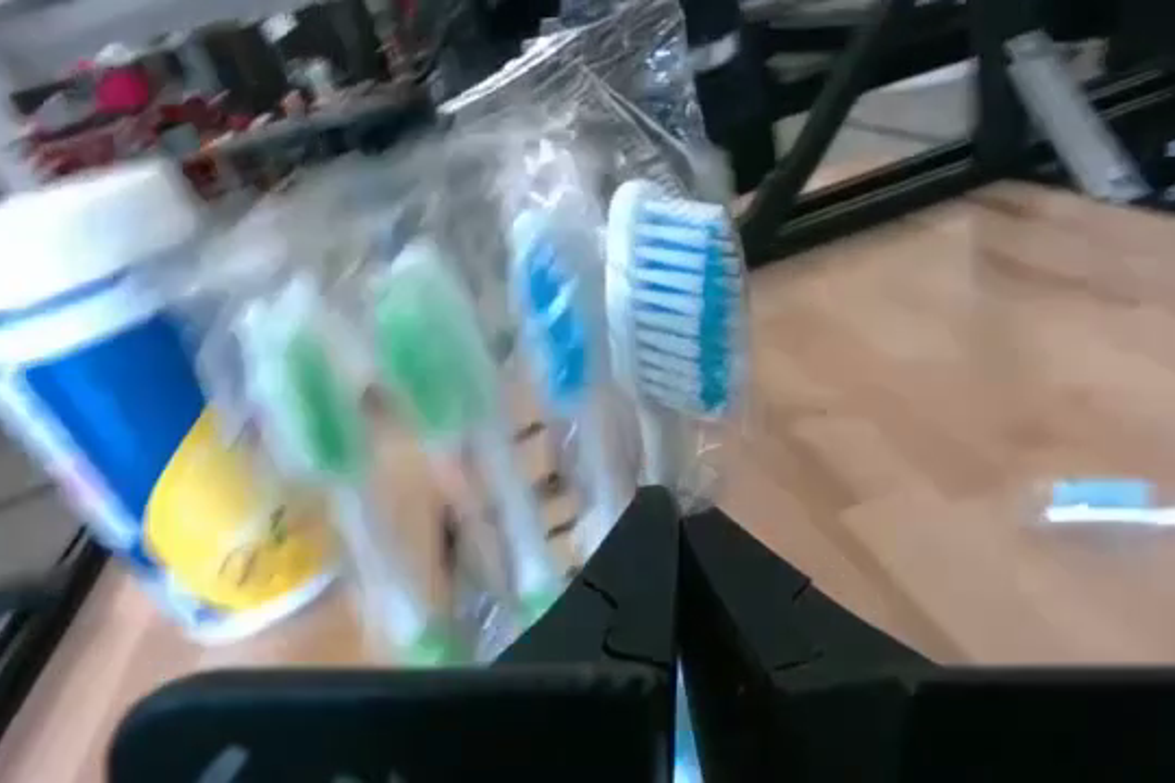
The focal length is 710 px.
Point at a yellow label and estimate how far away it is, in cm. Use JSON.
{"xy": [236, 533], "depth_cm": 31.5}
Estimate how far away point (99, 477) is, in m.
0.294
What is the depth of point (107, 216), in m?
0.270
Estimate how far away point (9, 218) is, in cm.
25.9
